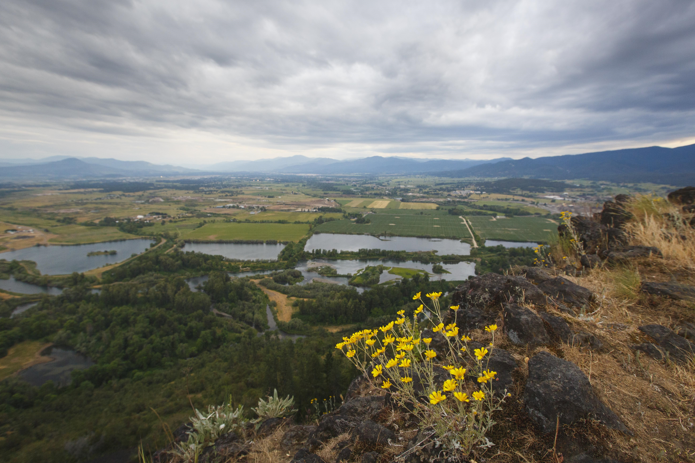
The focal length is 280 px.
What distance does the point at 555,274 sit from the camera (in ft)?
23.4

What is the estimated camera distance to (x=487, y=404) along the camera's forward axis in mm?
3266

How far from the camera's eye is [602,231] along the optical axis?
28.5ft

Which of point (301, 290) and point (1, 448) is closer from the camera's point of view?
point (1, 448)

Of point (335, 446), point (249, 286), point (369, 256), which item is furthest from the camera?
point (369, 256)

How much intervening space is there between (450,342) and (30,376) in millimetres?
49338

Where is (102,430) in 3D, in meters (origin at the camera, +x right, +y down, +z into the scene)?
(-17.99, 14.68, 19.89)

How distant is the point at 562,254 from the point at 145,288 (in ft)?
198

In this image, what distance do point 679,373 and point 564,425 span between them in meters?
2.07

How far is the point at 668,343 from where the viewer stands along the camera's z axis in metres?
4.03

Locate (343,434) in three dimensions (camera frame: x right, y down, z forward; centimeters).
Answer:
(-7, 308, 420)

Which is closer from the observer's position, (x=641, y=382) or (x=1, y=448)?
(x=641, y=382)

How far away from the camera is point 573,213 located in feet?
33.1

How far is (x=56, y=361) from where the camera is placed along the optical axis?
3412 cm

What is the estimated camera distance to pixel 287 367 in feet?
68.5

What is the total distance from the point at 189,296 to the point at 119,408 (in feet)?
73.0

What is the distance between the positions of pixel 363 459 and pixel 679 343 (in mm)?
4648

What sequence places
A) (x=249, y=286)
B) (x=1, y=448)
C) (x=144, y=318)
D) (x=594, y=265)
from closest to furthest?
(x=594, y=265) < (x=1, y=448) < (x=144, y=318) < (x=249, y=286)

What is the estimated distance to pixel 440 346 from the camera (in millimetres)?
5237

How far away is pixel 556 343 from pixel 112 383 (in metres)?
42.2

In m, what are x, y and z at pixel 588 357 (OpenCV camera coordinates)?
(3.30, 1.74, 3.89)

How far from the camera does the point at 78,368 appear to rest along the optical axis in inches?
1296

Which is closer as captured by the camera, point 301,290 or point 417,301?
point 417,301
